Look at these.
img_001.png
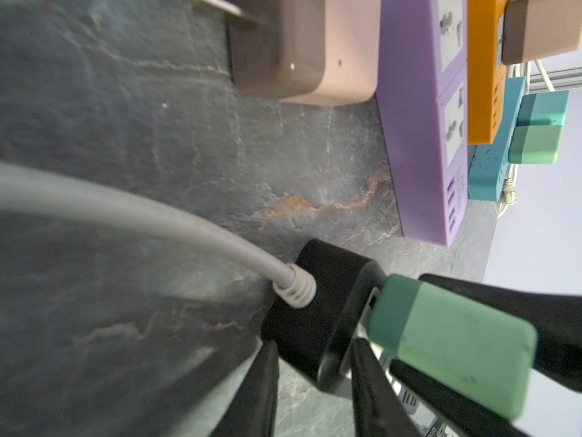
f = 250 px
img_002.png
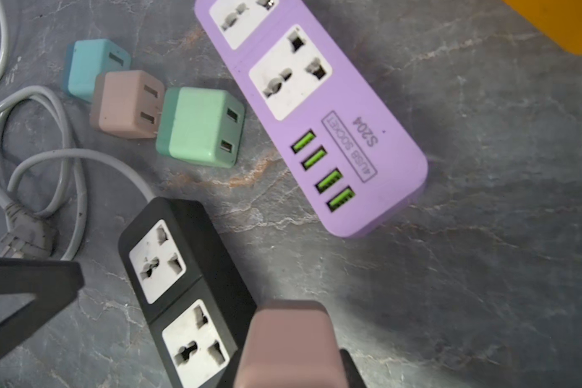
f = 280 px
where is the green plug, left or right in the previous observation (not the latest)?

right

